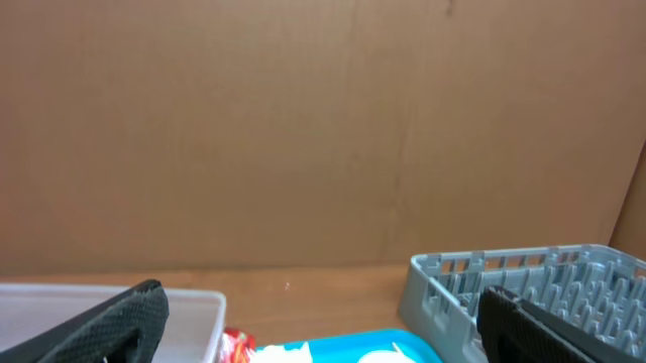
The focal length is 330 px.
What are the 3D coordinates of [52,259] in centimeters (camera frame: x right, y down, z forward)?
(-49.1, 14.0, 58.8)

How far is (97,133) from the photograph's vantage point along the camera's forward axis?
549mm

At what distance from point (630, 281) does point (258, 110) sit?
782 millimetres

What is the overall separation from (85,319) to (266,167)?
56.3 centimetres

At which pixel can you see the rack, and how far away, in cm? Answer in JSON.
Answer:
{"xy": [525, 282], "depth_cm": 64.5}

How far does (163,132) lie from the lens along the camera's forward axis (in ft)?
1.872

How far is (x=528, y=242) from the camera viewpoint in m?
0.821

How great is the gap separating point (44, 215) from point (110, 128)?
0.641 ft

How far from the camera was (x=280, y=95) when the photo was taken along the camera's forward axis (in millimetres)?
594

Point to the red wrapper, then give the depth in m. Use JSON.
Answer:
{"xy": [237, 347], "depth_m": 0.418}

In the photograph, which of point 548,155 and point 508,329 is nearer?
point 508,329

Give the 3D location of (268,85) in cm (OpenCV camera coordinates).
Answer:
(-9.8, -17.3, 58.5)

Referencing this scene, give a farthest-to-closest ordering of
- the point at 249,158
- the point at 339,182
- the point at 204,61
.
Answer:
the point at 339,182, the point at 249,158, the point at 204,61

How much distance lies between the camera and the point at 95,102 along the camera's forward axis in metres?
0.536

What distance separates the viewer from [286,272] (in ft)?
2.198

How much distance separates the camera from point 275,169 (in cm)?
63.0

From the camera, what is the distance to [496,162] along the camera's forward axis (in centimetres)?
73.4

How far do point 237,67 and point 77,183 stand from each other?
34.4 centimetres

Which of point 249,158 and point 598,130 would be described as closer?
point 249,158
